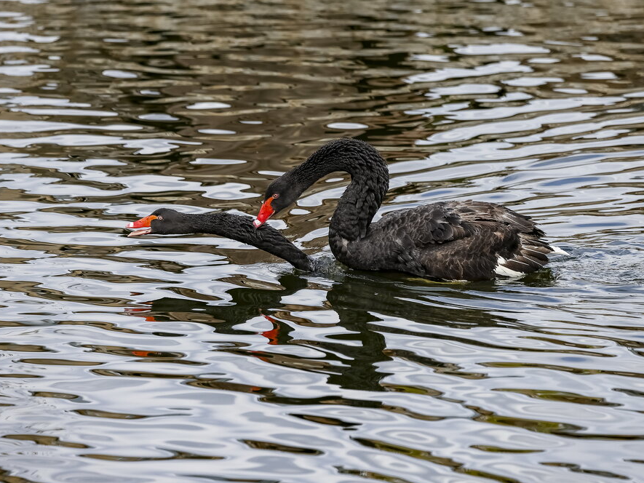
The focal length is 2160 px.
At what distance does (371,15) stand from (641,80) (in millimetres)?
12419

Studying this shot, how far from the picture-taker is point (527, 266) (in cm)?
1780

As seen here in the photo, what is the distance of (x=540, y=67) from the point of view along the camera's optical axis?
3369 centimetres

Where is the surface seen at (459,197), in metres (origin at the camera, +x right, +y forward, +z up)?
(1.42, 22.26, 0.45)

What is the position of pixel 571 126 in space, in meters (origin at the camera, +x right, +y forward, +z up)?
(3.14, 27.13, 1.45)

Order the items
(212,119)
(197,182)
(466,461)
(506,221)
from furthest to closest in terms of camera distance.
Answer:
1. (212,119)
2. (197,182)
3. (506,221)
4. (466,461)

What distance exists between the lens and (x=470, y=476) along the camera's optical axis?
1067 cm

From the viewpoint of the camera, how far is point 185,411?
12436 mm

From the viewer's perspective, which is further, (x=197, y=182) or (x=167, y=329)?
(x=197, y=182)

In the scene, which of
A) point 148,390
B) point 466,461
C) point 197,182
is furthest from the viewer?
point 197,182

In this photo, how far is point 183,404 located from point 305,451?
4.99 ft

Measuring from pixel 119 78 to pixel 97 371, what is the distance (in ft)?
65.7

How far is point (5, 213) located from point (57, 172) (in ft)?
9.79

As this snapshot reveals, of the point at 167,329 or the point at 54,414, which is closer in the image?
the point at 54,414

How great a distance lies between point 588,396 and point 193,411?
2290 mm

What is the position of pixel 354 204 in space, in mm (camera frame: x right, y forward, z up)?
(277, 18689, 324)

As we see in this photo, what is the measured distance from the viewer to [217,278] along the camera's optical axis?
59.6 feet

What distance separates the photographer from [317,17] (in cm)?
4298

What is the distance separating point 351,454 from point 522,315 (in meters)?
4.71

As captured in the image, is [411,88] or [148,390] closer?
[148,390]

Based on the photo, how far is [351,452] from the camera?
1124cm

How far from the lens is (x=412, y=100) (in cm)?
3024

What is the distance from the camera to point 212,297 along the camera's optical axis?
56.0 feet
